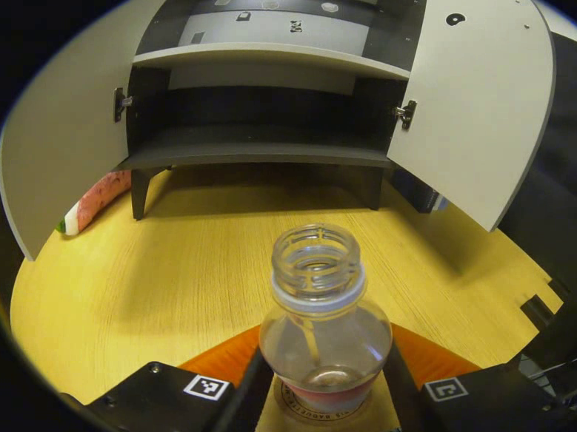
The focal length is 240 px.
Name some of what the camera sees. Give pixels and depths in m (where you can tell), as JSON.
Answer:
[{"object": "cabinet", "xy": [272, 99], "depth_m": 0.482}, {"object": "round coaster", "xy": [343, 416]}, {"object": "wooden table", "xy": [154, 284], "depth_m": 0.245}]

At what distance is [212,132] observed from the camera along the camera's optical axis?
15.86 inches

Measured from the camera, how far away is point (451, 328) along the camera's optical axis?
20.0 cm

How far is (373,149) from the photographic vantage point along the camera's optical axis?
1.258 feet

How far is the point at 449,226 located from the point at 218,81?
1.970 feet

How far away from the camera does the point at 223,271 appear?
0.272 metres

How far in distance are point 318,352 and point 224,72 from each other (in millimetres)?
568

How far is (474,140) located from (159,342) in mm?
414

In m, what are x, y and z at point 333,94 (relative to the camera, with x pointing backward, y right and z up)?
(-0.489, 0.093, 0.331)

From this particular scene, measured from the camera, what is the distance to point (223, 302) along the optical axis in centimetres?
23.4

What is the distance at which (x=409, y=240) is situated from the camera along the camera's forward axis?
1.106 ft

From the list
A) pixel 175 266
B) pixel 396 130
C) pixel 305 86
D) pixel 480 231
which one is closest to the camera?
pixel 175 266

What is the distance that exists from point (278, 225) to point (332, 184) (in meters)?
0.183

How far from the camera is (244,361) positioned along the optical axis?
94 mm

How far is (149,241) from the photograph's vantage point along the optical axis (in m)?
0.305

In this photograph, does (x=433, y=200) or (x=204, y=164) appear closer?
(x=433, y=200)

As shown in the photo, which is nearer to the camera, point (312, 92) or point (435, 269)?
point (435, 269)

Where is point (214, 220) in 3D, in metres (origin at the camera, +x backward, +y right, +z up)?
(-0.355, -0.115, -0.006)
